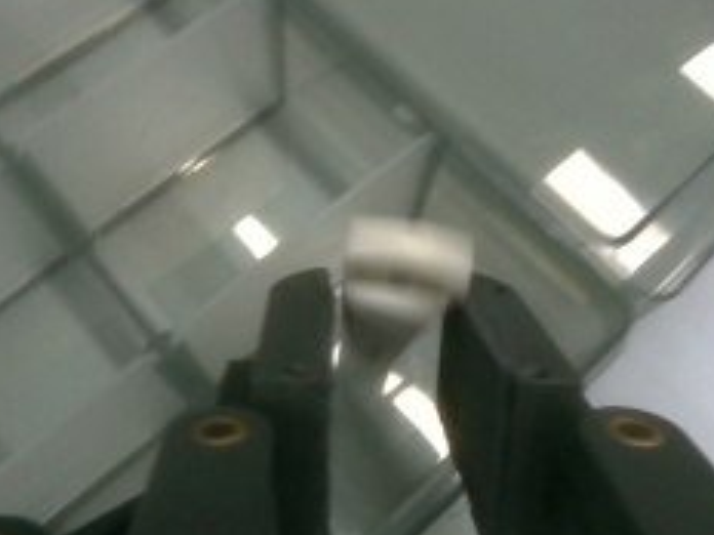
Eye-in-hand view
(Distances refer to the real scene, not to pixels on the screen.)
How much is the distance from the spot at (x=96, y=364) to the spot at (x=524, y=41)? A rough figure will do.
14 cm

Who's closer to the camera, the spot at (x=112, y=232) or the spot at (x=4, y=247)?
the spot at (x=4, y=247)

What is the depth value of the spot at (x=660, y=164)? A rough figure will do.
17 cm

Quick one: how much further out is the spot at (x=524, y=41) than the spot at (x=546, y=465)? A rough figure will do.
11 cm

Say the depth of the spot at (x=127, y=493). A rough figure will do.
13 cm

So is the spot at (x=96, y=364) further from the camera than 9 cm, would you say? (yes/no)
yes

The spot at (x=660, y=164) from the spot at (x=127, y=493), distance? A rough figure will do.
15 cm

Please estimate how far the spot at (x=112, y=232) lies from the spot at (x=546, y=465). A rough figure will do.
12 cm

